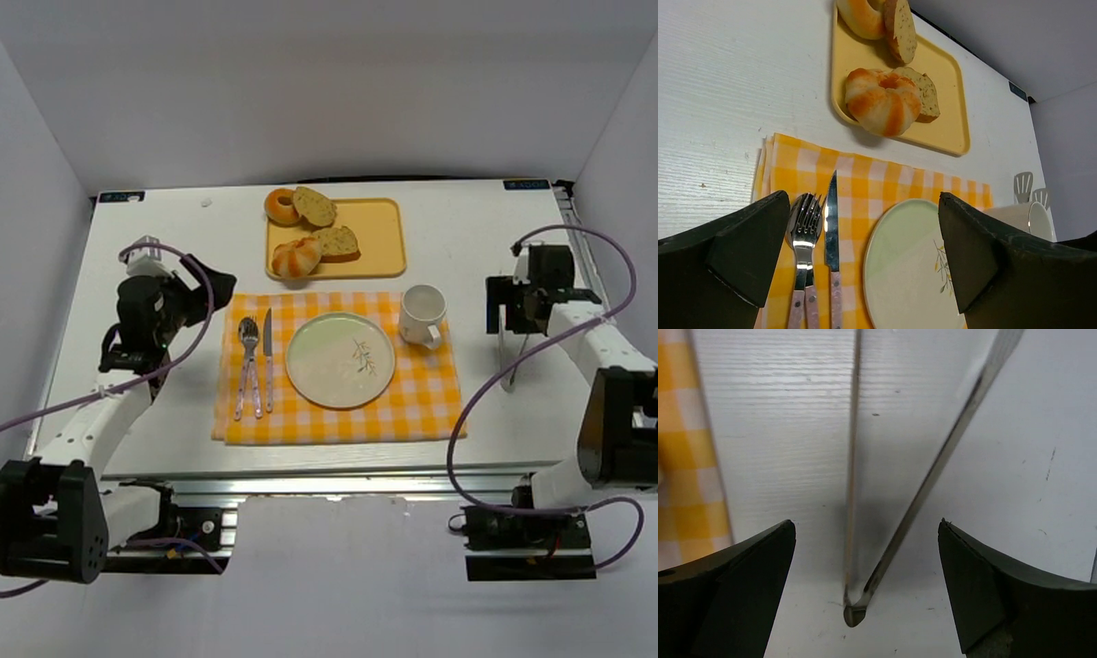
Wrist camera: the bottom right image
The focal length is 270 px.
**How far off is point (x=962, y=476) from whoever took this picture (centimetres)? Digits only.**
20.7

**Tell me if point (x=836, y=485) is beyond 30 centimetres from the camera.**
no

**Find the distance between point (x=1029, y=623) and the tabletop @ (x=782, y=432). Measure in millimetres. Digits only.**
180

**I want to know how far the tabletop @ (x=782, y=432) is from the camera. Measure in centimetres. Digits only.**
18.9

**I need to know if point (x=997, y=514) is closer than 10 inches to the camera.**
yes

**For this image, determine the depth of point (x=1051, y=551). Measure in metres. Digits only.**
0.232

